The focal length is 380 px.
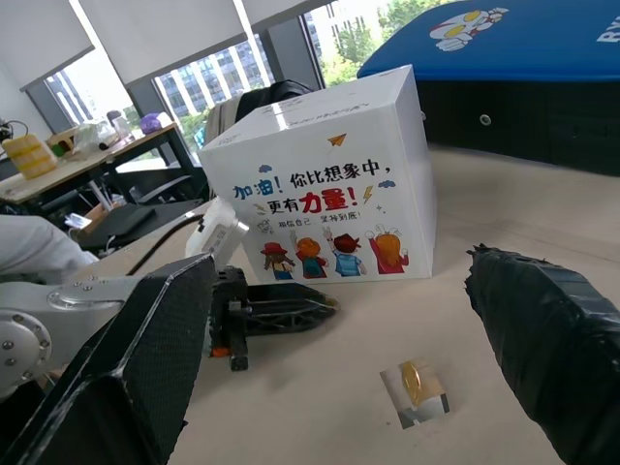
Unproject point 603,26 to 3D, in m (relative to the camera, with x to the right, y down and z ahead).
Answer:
(0.244, -0.173, 0.312)

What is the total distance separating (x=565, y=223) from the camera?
0.997ft

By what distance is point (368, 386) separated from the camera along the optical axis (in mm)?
244

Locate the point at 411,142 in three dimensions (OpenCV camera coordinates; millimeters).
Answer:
(78, -69, 281)

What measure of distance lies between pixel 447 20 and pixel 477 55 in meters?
0.115

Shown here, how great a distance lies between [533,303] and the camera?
0.075m

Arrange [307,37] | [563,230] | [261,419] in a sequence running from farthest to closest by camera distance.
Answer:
[307,37], [563,230], [261,419]

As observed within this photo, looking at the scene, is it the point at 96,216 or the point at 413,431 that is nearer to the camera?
the point at 413,431

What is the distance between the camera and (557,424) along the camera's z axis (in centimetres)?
6.9

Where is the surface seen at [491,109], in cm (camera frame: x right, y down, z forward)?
(19.1, -13.0, 38.8)

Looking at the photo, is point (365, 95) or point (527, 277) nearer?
point (527, 277)

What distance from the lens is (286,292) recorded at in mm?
309

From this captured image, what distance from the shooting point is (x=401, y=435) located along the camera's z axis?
211 millimetres

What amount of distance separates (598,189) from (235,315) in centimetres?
31.7

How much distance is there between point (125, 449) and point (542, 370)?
2.92 inches

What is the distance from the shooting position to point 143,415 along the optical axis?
6.3 cm

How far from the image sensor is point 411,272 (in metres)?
0.305

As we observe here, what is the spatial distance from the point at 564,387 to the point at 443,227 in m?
0.301

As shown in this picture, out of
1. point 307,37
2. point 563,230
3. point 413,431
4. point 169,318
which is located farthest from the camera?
point 307,37

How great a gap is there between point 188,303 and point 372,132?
0.678ft

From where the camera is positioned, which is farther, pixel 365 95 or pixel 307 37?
pixel 307 37

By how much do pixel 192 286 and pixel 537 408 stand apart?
0.241 ft

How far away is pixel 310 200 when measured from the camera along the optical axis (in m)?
0.302
